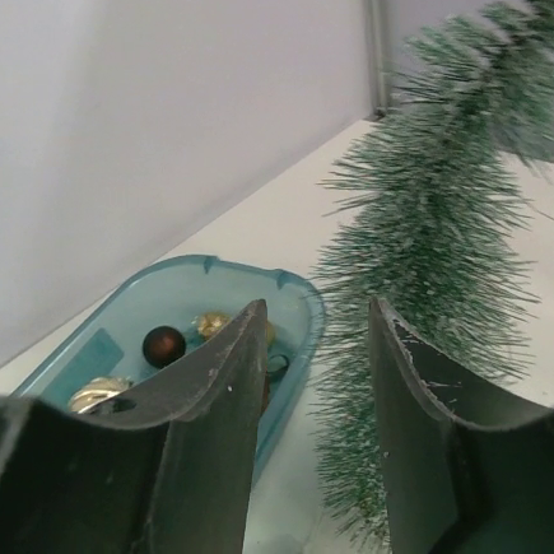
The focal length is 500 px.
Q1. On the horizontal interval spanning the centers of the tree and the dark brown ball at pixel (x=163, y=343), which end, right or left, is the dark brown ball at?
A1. left

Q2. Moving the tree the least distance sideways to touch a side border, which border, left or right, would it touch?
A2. right

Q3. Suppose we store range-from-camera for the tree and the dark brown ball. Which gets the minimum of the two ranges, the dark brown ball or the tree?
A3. the tree

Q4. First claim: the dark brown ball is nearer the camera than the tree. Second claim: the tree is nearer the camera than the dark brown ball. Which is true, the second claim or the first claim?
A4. the second claim

